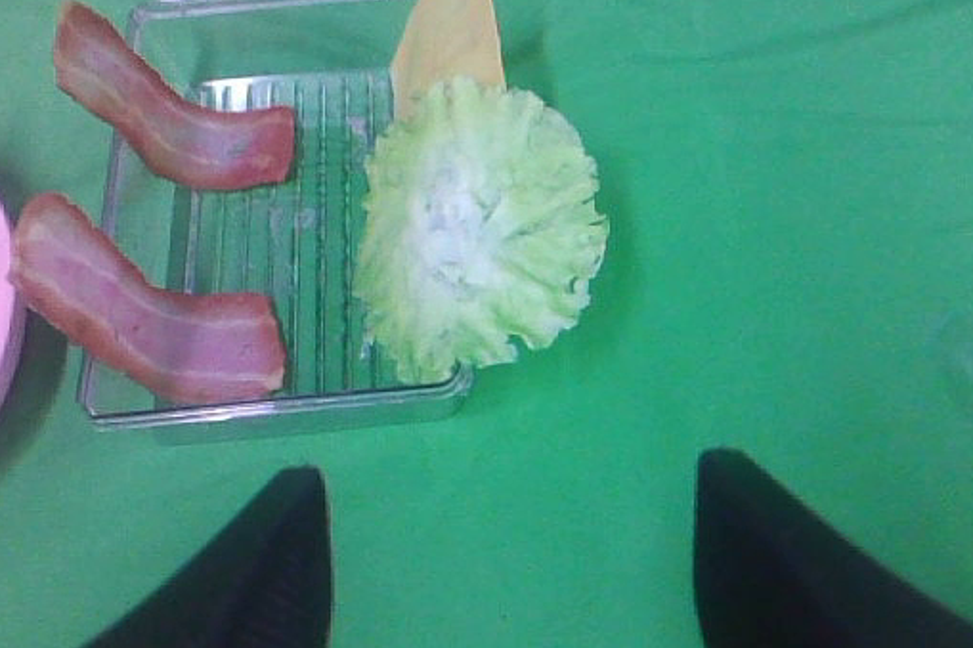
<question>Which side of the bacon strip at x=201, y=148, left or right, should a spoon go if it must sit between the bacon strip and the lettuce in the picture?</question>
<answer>right</answer>
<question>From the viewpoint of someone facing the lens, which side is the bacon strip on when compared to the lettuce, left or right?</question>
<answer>right</answer>
